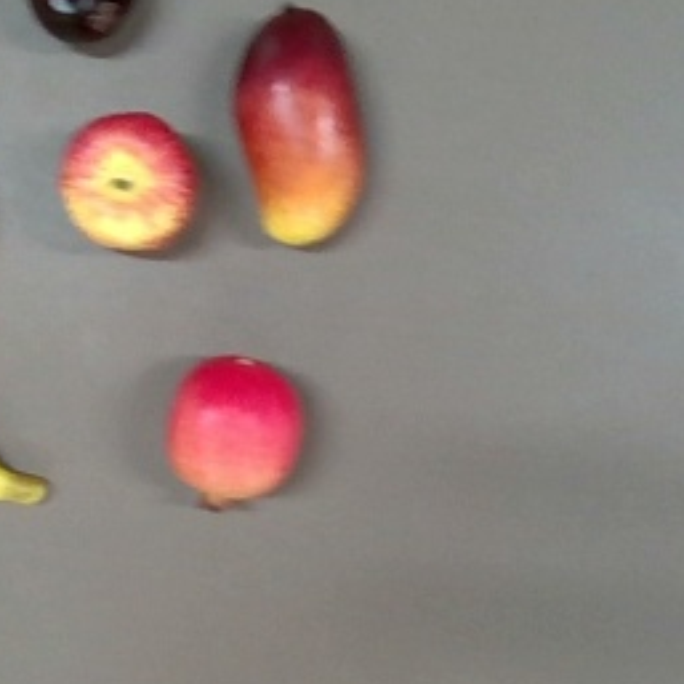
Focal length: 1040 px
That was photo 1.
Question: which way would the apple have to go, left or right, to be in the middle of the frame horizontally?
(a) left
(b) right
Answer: b

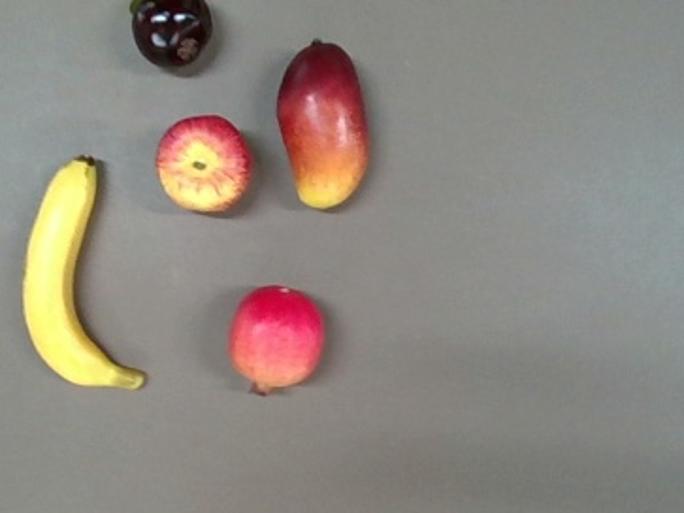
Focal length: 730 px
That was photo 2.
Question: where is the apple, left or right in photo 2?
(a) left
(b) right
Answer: a

